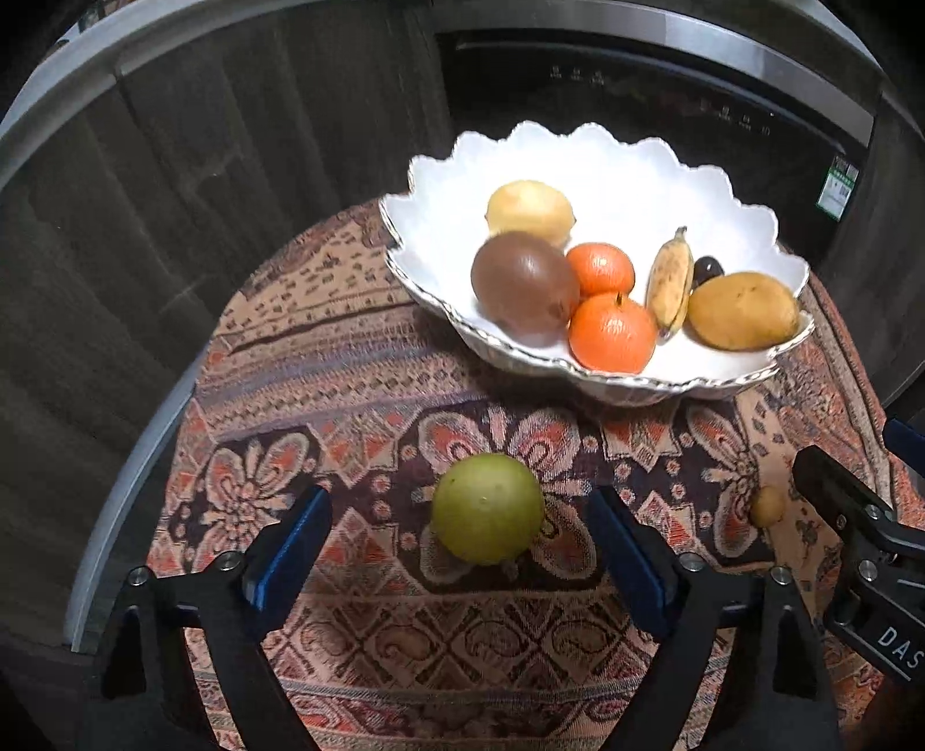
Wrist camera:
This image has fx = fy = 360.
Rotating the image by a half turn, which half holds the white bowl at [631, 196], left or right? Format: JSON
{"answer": "left"}

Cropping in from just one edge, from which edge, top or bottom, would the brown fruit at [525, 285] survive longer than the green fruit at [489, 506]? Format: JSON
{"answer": "bottom"}

